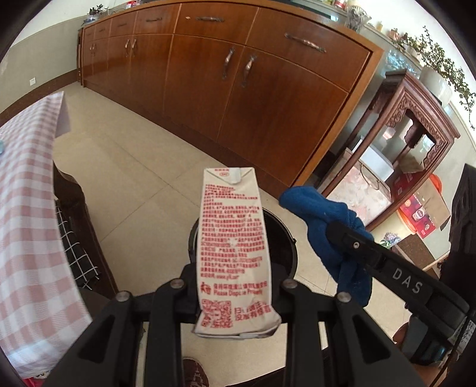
To grasp the flattened white milk carton at x=233, y=247, what opening width is needed, in metres? Number only.
Answer:
0.033
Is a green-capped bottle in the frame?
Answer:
No.
How much distance separates the camera from the long brown wooden cabinet at x=253, y=89, in metres? Number only.
Answer:
0.560
